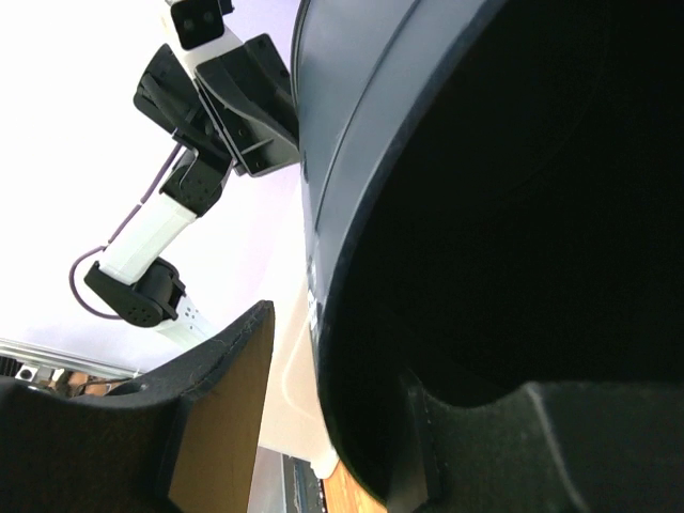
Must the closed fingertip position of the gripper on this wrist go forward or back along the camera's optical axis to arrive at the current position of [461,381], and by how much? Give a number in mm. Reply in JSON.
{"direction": "back", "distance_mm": 69}

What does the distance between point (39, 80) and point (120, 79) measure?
14.9 cm

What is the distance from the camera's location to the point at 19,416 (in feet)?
0.116

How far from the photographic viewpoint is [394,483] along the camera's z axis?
90mm

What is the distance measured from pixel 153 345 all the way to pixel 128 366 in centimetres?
7.8

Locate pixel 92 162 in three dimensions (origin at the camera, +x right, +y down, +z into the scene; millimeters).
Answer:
(-513, -189, 857)

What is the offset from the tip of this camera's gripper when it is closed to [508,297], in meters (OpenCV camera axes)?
(0.081, 0.000, 0.032)

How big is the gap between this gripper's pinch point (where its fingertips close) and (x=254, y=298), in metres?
0.980

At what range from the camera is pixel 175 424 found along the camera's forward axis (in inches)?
2.37

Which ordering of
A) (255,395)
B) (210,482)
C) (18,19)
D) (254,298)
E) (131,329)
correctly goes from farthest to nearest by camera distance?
(254,298)
(131,329)
(18,19)
(255,395)
(210,482)

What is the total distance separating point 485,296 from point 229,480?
132 millimetres

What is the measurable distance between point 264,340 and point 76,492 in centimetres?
8.7

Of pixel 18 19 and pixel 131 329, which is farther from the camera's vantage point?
pixel 131 329

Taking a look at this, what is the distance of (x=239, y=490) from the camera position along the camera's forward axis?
9.9 centimetres

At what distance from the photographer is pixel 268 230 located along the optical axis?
3.443 feet

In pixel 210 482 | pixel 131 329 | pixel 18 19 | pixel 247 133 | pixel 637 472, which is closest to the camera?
pixel 637 472

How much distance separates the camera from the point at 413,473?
7.0 centimetres

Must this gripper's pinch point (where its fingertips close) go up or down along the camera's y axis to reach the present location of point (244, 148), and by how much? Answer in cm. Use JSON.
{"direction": "up", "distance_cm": 11.1}

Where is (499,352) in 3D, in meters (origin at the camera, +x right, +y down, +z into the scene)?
(0.066, 0.040, 0.170)

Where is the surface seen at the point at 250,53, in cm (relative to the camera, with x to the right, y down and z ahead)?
(-7.3, -16.6, 34.3)

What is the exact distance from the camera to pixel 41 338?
0.938 metres

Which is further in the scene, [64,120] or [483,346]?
[64,120]

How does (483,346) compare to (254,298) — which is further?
(254,298)

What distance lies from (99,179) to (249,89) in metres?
0.686

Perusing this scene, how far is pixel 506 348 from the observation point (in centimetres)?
17.1

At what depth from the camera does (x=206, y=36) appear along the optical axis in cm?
34.1

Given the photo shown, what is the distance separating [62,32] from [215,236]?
505mm
